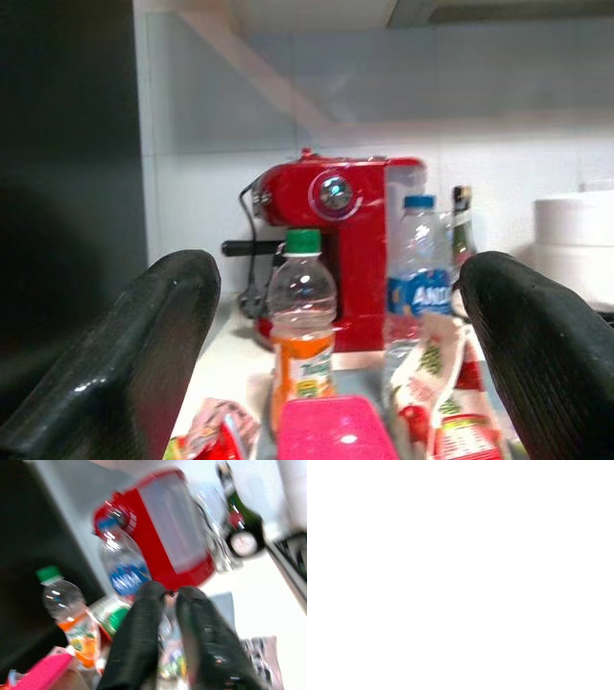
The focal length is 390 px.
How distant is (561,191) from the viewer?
0.81 metres

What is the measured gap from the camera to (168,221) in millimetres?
773

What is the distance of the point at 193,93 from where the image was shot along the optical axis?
781mm

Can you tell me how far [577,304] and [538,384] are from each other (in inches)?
0.62

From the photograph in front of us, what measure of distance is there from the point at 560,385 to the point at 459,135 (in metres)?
0.83

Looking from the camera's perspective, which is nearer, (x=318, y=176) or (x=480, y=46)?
(x=318, y=176)

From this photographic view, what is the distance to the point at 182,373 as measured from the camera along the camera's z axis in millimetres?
78

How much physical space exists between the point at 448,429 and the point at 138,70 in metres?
0.79

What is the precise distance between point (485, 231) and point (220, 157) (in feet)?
1.84

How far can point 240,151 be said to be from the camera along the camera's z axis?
790 mm

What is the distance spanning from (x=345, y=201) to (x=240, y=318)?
0.35 m

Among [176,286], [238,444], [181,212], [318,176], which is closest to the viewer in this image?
[176,286]

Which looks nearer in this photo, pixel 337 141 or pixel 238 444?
pixel 238 444

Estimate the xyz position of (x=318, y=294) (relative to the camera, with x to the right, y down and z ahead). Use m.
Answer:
(0.007, 0.054, 0.327)

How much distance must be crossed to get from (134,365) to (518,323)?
0.223 feet

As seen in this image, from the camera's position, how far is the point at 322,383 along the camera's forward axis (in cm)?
32.4

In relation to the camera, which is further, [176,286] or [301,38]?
[301,38]

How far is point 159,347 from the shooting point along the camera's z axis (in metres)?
0.07

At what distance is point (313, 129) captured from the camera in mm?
800

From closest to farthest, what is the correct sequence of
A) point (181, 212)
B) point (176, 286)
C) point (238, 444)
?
point (176, 286), point (238, 444), point (181, 212)

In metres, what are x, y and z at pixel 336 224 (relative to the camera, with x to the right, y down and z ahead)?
(0.038, -0.008, 0.555)

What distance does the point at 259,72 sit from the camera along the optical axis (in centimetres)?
78.8

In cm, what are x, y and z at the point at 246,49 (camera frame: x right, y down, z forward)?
(-12.7, -36.4, 78.4)
